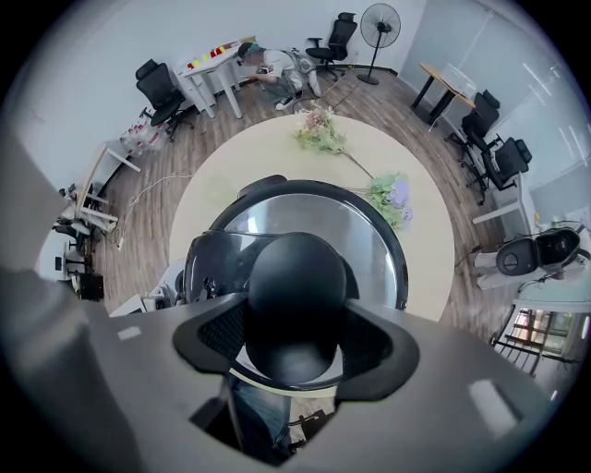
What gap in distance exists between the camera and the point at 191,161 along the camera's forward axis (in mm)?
1397

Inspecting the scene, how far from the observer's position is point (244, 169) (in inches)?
16.82

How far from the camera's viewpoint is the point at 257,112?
1483mm

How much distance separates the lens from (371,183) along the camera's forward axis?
0.377 m

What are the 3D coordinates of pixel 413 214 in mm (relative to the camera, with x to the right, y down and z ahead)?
(377, -50, 364)

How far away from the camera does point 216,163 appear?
441mm

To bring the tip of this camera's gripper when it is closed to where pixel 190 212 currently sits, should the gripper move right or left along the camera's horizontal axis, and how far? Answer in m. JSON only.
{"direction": "left", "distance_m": 0.349}

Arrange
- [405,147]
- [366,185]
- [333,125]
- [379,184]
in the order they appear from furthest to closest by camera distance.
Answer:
[405,147] → [333,125] → [366,185] → [379,184]

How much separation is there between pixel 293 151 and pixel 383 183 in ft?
0.982

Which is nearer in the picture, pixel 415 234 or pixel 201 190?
pixel 415 234

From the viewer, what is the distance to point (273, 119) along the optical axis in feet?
1.535

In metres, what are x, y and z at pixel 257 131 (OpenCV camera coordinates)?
(-0.144, -0.378, 0.458)

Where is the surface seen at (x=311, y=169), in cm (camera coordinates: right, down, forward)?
(5.2, -19.0, 41.0)

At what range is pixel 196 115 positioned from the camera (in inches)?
63.37

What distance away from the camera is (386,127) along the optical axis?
133.2 cm

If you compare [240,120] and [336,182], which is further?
[240,120]

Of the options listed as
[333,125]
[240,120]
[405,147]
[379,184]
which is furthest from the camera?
[240,120]

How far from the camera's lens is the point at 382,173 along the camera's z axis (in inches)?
15.55

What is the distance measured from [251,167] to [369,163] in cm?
39.2

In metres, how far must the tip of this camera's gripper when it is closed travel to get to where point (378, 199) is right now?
0.371

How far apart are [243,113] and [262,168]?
1866mm

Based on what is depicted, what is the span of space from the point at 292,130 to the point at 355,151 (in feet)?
0.791

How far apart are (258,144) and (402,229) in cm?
55.4

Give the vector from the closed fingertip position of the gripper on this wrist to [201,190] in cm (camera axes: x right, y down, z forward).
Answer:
(-31.7, -19.2, 31.7)

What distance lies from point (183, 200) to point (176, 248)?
6.99 inches

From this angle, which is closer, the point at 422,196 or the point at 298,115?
the point at 422,196
